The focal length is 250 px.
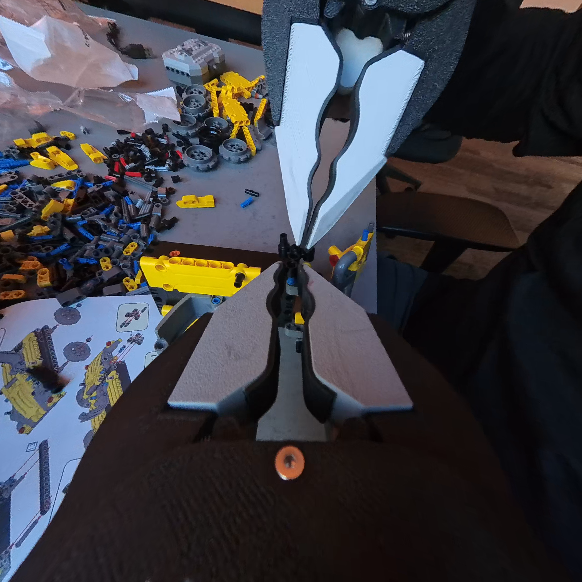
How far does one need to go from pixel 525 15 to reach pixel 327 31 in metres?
0.243

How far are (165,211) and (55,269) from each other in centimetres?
10.6

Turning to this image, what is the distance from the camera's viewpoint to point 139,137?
0.300 metres

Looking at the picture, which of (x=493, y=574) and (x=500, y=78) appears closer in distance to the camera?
(x=493, y=574)

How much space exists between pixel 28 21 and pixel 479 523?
0.514 m

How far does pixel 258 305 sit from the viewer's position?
9.8 cm

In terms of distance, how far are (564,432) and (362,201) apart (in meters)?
0.269

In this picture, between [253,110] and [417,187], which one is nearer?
[253,110]

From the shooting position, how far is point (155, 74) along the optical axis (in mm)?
395

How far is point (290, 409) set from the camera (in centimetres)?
18.2

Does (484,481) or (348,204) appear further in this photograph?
(348,204)

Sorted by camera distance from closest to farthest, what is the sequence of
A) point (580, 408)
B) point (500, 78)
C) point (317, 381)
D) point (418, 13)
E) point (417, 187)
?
point (317, 381) → point (418, 13) → point (580, 408) → point (500, 78) → point (417, 187)

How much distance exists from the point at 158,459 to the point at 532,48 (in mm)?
386

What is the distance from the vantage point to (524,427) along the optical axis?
0.170 meters

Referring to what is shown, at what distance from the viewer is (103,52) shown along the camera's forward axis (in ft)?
1.053

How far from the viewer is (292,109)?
123mm

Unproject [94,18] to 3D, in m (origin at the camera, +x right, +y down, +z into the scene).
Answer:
(-0.349, -0.484, 0.438)

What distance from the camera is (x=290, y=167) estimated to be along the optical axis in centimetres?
13.3

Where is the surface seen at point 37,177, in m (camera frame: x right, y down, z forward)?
(-0.244, -0.110, 0.240)

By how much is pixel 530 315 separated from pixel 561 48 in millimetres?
242

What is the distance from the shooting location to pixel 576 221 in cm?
18.7

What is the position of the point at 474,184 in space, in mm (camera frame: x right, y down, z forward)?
(1122, -657, 1514)

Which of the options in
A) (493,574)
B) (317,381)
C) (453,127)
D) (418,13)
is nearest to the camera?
(493,574)
